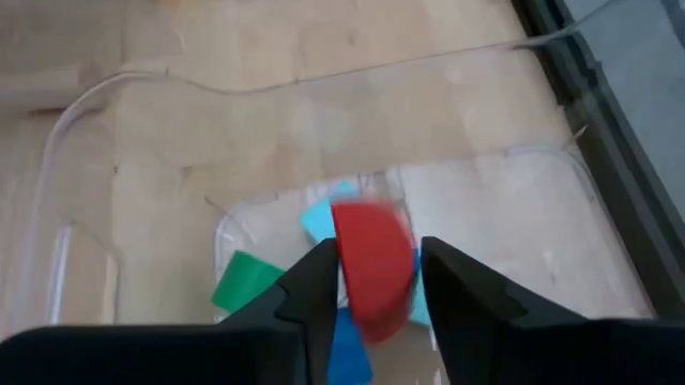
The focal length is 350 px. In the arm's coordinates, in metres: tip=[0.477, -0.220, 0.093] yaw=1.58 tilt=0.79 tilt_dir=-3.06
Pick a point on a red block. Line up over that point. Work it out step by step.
Red block: pixel (373, 266)
Going straight down, the gripper lands at: (378, 254)
Gap right in the image ≈ -0.001 m
Gap up in the image ≈ -0.006 m
Image right, in the arm's axes = (cos(yaw), sin(yaw)) = (cos(1.58), sin(1.58)) = (-0.009, 1.000)
Image up, in the arm's axes = (-sin(yaw), cos(yaw)) = (-1.000, -0.009)
Move = gap right * image right + gap up * image up = -0.001 * (-0.009, 1.000) + (-0.006) * (-1.000, -0.009) = (0.006, -0.001) m
Goal = tip + move = (0.477, -0.220) + (0.006, -0.001) = (0.483, -0.221) m
Length of the move = sqrt(0.006^2 + (-0.001)^2) = 0.006 m
Already lined up (within 0.02 m)? 0.006 < 0.02, so yes
